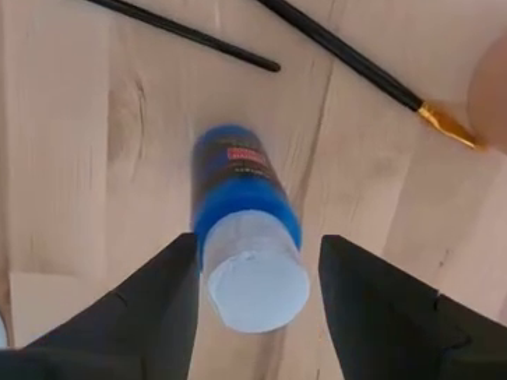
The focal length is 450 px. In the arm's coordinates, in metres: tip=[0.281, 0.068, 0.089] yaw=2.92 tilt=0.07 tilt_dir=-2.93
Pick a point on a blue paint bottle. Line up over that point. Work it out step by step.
Blue paint bottle: at (249, 217)
Where the gripper would land: (267, 274)
Offset right in the image ~ -0.004 m
Offset up in the image ~ 0.011 m
Image right, in the arm's axes = (cos(yaw), sin(yaw)) = (cos(2.92), sin(2.92)) = (-0.976, 0.220)
Image up, in the arm's axes = (-sin(yaw), cos(yaw)) = (-0.220, -0.976)
Move = offset right * image right + offset up * image up = -0.004 * (-0.976, 0.220) + 0.011 * (-0.220, -0.976) = (0.001, -0.012) m
Goal = tip + move = (0.281, 0.068) + (0.001, -0.012) = (0.282, 0.056) m
Length of the move = sqrt(0.001**2 + (-0.012)**2) = 0.012 m
Lined up to begin with (within 0.02 m)? 0.012 < 0.02, so yes
